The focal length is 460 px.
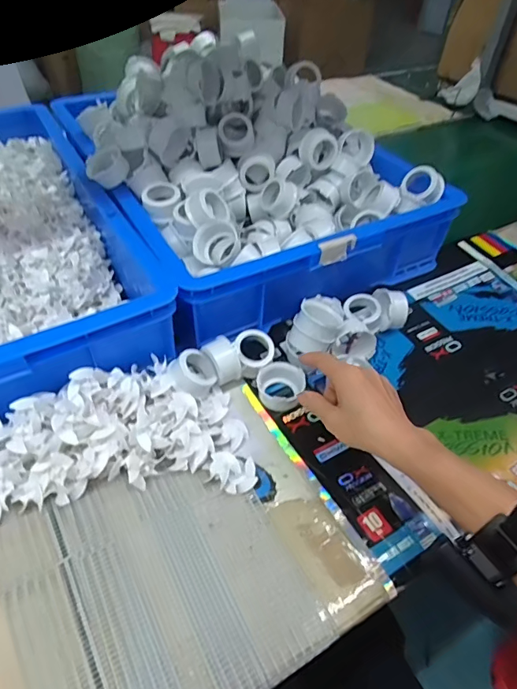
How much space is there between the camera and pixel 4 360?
1.327 ft

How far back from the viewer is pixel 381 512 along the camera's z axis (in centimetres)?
42.9

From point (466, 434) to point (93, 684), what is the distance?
41.1 centimetres

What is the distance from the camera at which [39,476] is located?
1.407 ft

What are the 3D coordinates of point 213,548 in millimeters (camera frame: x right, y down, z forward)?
(-39, 181, 404)

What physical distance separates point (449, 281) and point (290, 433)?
0.36 m

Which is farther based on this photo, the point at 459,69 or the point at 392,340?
the point at 459,69

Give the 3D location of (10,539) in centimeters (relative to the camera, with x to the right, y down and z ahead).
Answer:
(-22.0, 17.3, 40.5)

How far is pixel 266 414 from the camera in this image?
510 mm

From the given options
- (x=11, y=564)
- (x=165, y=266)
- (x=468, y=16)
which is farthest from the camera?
(x=468, y=16)

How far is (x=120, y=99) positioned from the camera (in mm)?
669

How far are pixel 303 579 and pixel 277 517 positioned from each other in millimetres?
58

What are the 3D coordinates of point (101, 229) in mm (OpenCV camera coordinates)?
(-209, -152, 605)

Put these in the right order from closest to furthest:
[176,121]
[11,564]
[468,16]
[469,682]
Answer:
[11,564], [176,121], [469,682], [468,16]

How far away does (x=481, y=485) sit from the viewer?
0.35m

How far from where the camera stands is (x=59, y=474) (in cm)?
42.4

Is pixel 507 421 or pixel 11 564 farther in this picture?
pixel 507 421

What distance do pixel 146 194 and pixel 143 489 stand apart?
1.163 feet

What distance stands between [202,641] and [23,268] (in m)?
0.46

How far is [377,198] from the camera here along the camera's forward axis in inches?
24.51

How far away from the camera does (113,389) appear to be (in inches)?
18.12

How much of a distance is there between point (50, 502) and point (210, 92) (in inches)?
21.11

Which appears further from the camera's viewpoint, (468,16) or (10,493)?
(468,16)
